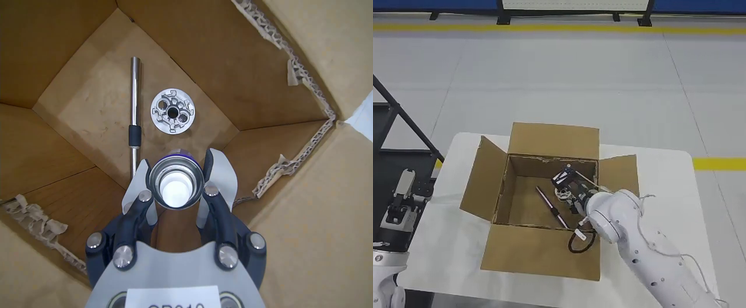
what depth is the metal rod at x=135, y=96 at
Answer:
The depth is 21.8 centimeters.
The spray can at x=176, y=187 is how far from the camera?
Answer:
It's roughly 9.8 centimeters from the lens.
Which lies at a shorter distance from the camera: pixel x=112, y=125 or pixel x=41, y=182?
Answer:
Pixel x=41, y=182 sits closer.
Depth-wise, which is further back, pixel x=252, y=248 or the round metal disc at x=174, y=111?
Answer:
The round metal disc at x=174, y=111.
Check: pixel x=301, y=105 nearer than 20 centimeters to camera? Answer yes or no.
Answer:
yes
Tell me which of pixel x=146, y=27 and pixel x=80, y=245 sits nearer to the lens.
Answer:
It looks like pixel x=80, y=245 is nearer.
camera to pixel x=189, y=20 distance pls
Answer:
Pixel x=189, y=20 sits about 12.8 centimeters away.
